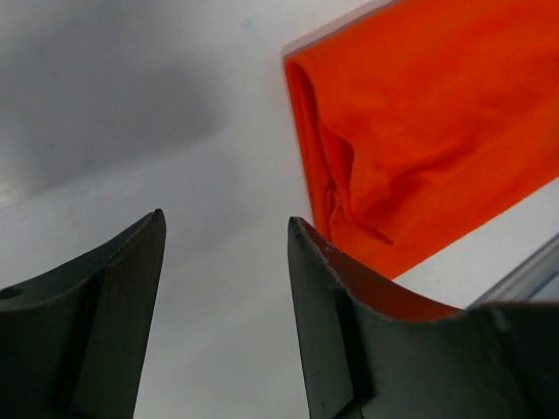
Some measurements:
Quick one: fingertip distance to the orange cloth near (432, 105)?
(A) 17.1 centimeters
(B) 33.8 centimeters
(A) 17.1 centimeters
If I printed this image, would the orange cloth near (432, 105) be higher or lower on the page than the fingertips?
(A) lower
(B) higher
(B) higher
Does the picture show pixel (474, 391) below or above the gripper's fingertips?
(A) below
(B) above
(A) below
